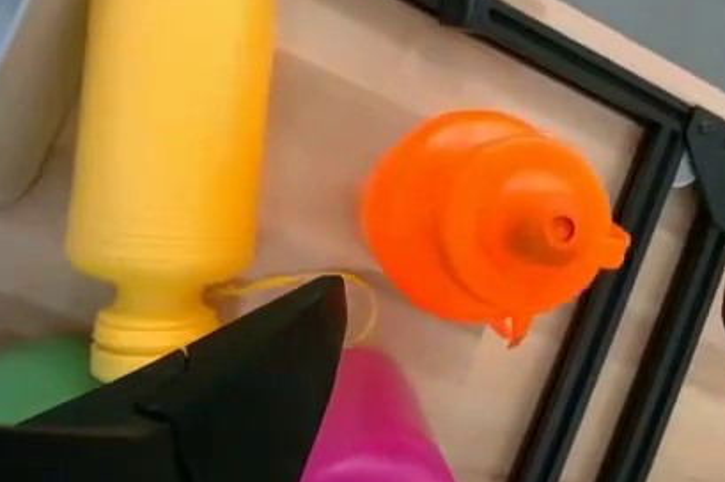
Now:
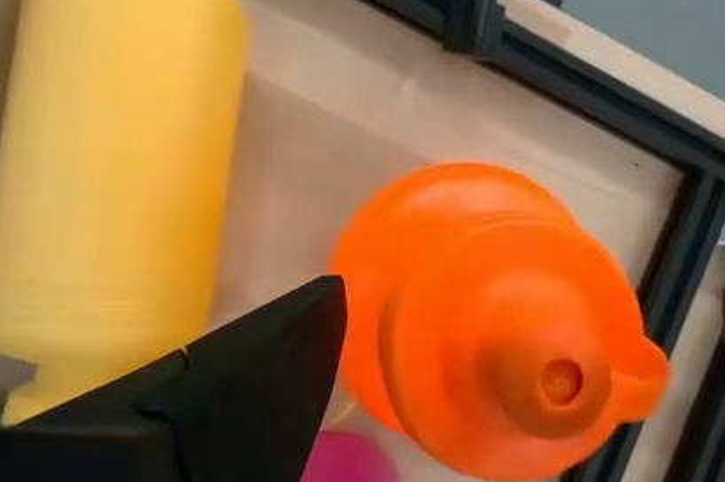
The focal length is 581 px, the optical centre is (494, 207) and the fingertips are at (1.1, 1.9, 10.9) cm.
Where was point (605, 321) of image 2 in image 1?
[585, 205]
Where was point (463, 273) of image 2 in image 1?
[481, 180]
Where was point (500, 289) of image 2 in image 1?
[512, 183]
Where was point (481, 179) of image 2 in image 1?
[485, 121]
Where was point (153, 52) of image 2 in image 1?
[206, 28]
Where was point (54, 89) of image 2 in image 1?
[125, 61]
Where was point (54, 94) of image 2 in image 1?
[126, 65]
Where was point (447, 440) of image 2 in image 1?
[485, 280]
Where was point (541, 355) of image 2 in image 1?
[547, 214]
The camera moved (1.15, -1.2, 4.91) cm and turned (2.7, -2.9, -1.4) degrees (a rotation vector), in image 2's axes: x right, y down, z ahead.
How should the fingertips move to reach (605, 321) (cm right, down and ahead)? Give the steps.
Match in image 1: (585, 205)
Lens distortion: small
Without the rotation = (585, 205) rotated by (-2.7, 2.9, 1.4) degrees = (615, 235)
Parallax in y = 235 - 321 = -86 px
Pixels from centre = 235 - 207 = 28 px
Depth = (focal length * move down - pixels from centre * move ahead) / parallax = (581 * (-1.2) - 28 * 4.91) / (-86) = (-697.2 - 137.48) / (-86) = -834.68 / (-86) = 9.7 cm
Right of the camera = (x - centre x) * depth / focal length = (605 - 494) * 9.7 / 581 = 1.9 cm
Down from the camera = (y - centre y) * depth / focal length = (321 - 207) * 9.7 / 581 = 1.9 cm
From the fingertips = (right, down, depth) - fingertips = (1.9, 1.9, 9.7) - (1.1, 1.9, 10.9) = (0.8, 0.0, -1.2) cm
Between the fingers? yes
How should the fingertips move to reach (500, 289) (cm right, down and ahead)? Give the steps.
Match in image 1: (512, 183)
Lens distortion: small
Without the rotation = (512, 183) rotated by (-2.7, 2.9, 1.4) degrees = (542, 211)
Parallax in y = 211 - 289 = -78 px
Pixels from centre = 211 - 207 = 4 px
Depth = (focal length * move down - pixels from centre * move ahead) / parallax = (581 * (-1.2) - 4 * 4.91) / (-78) = (-697.2 - 19.64) / (-78) = -716.84 / (-78) = 9.2 cm
Right of the camera = (x - centre x) * depth / focal length = (500 - 494) * 9.2 / 581 = 0.1 cm
Down from the camera = (y - centre y) * depth / focal length = (289 - 207) * 9.2 / 581 = 1.3 cm
From the fingertips = (right, down, depth) - fingertips = (0.1, 1.3, 9.2) - (1.1, 1.9, 10.9) = (-1.0, -0.6, -1.7) cm
Between the fingers? maybe
